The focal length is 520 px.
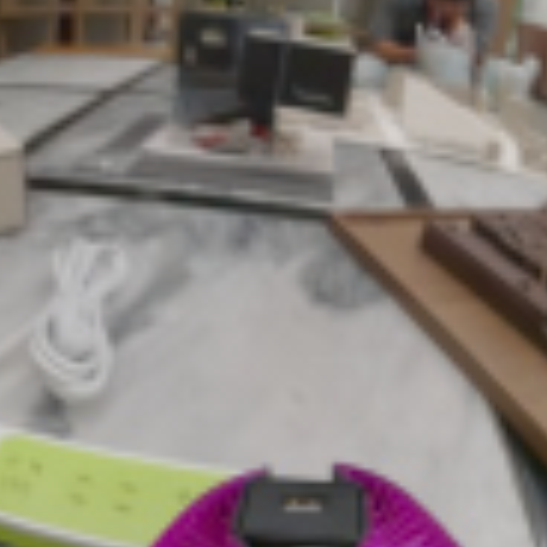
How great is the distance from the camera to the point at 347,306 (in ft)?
1.519

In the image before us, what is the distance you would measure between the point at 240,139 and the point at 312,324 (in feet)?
1.489

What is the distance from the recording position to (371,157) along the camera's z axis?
2.884ft

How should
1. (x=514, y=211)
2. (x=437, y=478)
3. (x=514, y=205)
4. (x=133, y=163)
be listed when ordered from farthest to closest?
(x=514, y=205), (x=133, y=163), (x=514, y=211), (x=437, y=478)

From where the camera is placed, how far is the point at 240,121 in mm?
852

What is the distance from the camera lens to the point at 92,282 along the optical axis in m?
0.406

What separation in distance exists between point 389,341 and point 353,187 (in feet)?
1.177

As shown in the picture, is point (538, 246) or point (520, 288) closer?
point (520, 288)

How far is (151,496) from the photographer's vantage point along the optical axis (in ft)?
0.777

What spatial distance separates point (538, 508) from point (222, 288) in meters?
0.317

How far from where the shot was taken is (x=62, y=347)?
1.025ft

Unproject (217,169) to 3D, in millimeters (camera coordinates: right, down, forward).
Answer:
(-78, -144, 708)

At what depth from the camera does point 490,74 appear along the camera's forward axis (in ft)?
4.906

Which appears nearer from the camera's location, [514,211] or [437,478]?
[437,478]

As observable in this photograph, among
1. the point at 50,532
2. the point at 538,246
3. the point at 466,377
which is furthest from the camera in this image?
the point at 538,246

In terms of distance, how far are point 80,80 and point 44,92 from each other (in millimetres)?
162

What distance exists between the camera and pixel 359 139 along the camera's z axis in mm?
956

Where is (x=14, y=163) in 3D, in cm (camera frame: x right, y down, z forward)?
(-26.2, -11.0, 47.3)

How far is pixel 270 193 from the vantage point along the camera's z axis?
2.155 ft

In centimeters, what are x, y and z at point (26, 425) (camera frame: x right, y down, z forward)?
(-15.8, 9.7, 29.7)

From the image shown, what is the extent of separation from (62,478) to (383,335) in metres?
0.286

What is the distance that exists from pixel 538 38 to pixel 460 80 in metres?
5.921
